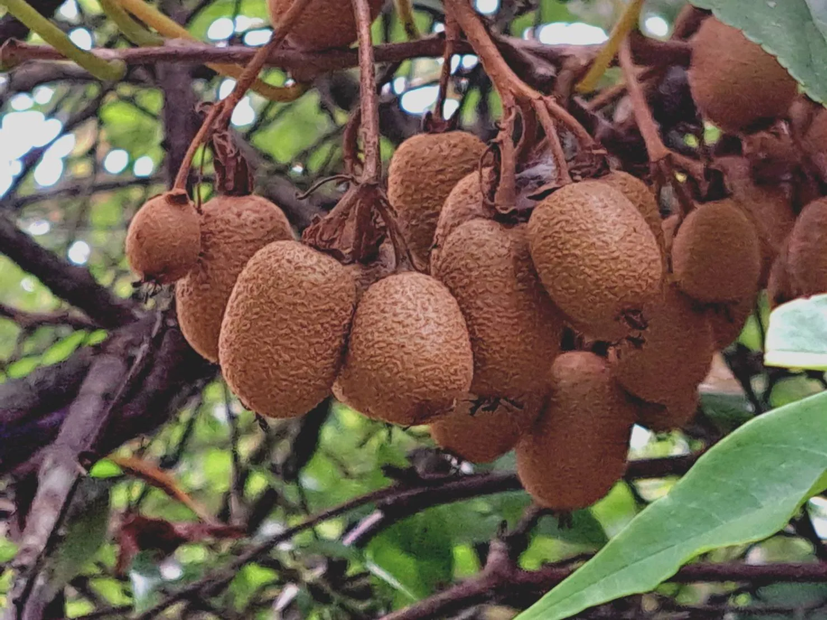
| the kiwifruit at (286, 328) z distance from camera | 540 mm. |
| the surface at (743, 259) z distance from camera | 610 mm. |
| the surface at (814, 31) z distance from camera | 548 mm. |
